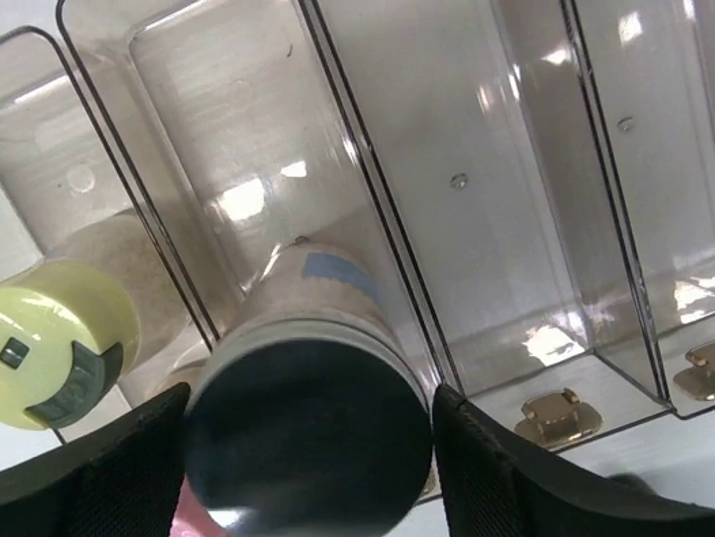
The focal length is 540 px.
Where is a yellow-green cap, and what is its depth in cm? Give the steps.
Position in the image: (42, 343)
Opposite edges: (14, 278), (79, 417)
Size in pixels = sqrt((79 - 14)^2 + (417 - 278)^2) = 153 px
True size ≈ 4.6 cm
Distance = focal length * true size / size in pixels = 540 * 4.6 / 153 = 16.2 cm
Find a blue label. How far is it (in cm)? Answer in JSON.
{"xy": [321, 265], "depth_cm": 19.3}
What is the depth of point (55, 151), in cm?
24.3
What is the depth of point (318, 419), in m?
0.12
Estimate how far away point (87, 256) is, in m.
0.19
